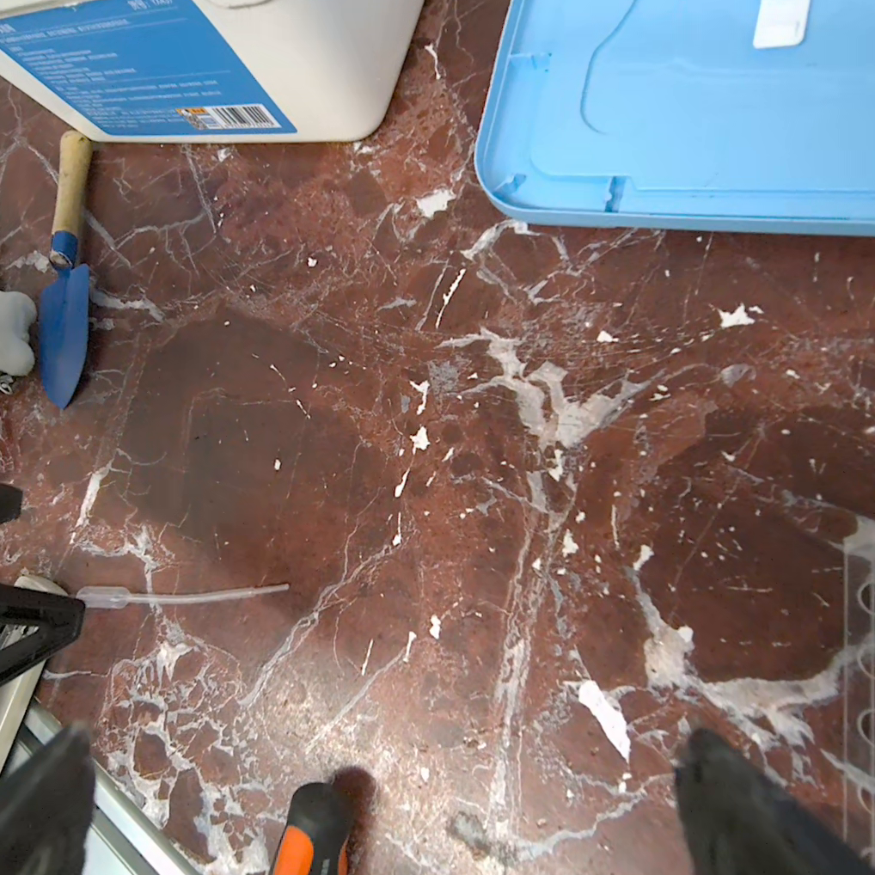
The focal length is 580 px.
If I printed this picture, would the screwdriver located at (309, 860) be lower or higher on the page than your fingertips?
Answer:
lower
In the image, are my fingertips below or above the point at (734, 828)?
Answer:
above
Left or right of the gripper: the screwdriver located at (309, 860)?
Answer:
left
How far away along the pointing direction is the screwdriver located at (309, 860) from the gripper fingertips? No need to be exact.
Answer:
about 7 cm
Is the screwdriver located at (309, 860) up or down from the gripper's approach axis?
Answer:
down
